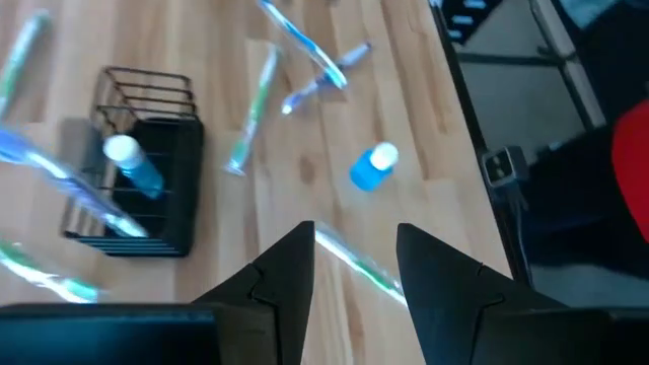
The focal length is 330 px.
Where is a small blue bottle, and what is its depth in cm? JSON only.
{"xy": [372, 168], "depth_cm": 35.9}
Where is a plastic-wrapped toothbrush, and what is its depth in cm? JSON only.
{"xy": [239, 153], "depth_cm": 38.4}
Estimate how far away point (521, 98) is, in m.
1.811
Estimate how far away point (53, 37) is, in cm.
39.0
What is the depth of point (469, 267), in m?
0.073
